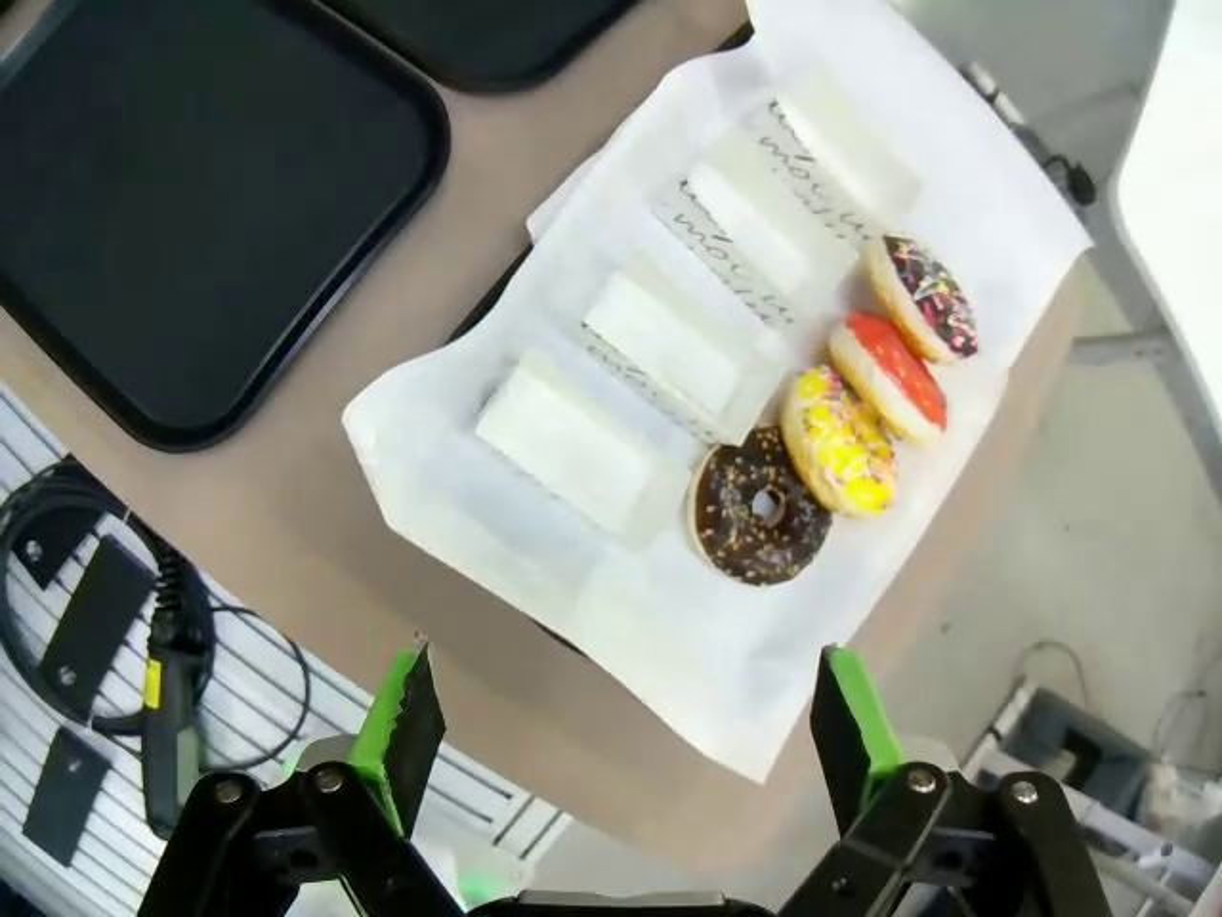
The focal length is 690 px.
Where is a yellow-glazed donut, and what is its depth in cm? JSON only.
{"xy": [837, 444], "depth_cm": 36.6}
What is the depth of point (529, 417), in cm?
36.2
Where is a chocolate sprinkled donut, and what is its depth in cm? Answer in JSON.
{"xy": [757, 520], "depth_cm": 38.5}
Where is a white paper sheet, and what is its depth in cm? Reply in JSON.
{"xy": [718, 654], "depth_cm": 39.7}
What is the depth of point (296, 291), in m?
0.354
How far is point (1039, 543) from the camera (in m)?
1.692
